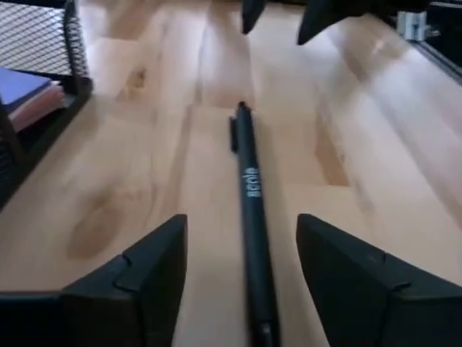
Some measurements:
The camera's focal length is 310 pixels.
the black pen at (x=262, y=313) sideways distance from gripper:
Right by 0.4 centimetres.
